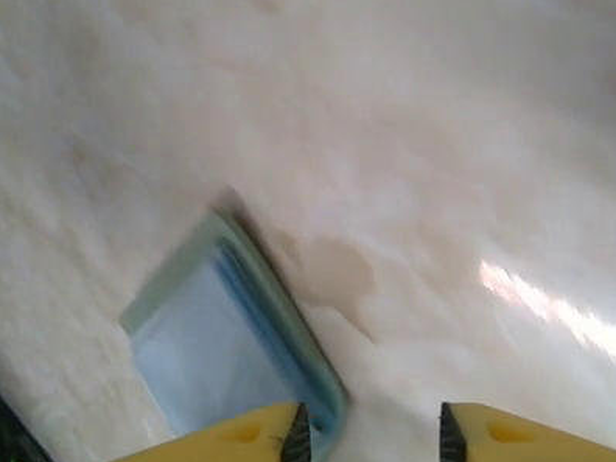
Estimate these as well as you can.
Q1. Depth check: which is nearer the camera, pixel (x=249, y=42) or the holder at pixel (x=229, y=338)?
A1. Pixel (x=249, y=42).

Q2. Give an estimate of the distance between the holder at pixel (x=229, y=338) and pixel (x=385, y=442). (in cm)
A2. 6.1 centimetres.

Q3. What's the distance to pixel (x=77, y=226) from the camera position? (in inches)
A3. 12.0 inches.

